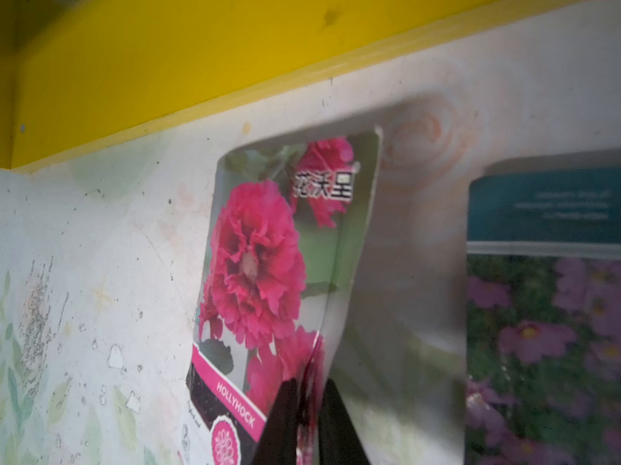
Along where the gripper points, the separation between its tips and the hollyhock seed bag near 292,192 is four centimetres.
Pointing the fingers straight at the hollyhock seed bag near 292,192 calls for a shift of zero centimetres to the left and six centimetres up.
